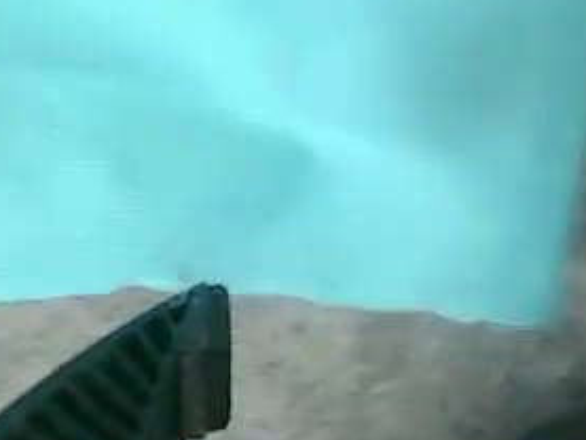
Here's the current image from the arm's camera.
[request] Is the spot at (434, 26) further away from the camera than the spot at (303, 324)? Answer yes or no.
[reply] No.
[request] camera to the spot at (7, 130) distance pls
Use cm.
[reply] 19.6 cm.
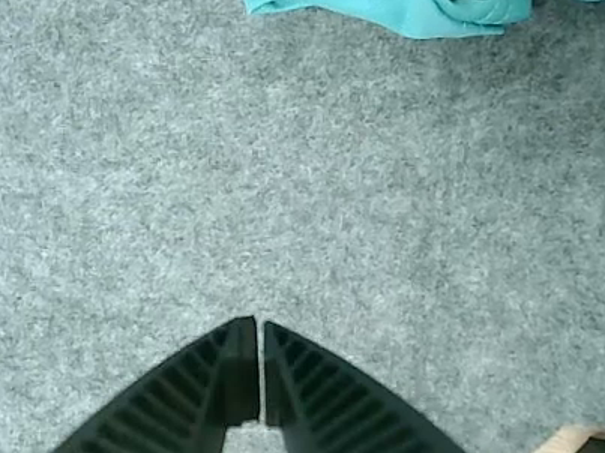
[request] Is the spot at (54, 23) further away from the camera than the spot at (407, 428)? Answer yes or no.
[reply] Yes.
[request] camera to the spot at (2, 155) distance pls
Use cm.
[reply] 26.7 cm.
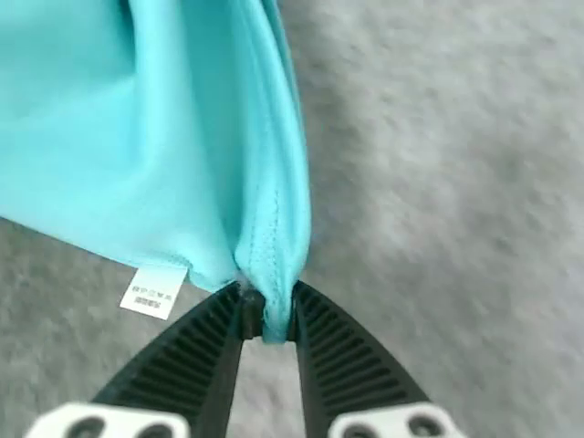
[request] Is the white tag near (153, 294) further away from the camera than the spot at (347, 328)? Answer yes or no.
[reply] Yes.
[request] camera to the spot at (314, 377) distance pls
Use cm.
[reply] 9.2 cm.
